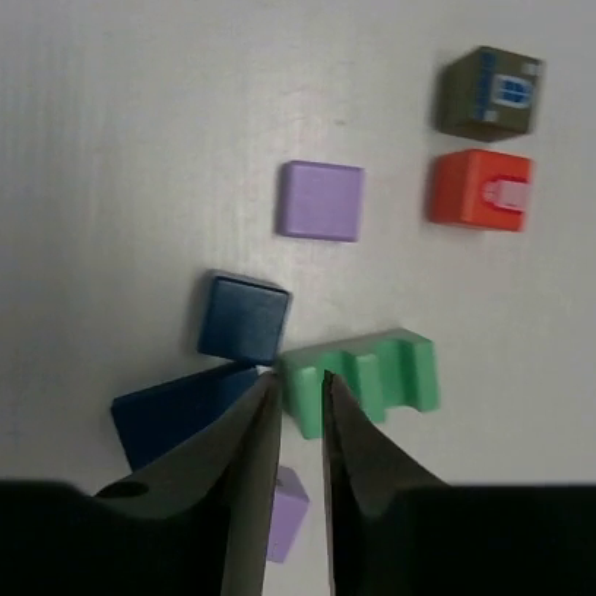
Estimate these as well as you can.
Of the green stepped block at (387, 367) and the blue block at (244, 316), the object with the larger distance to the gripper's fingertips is the green stepped block.
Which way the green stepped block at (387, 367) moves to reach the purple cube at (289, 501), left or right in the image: left.
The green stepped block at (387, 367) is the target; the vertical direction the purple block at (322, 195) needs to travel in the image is down.
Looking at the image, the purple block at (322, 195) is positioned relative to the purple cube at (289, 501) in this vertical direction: up.
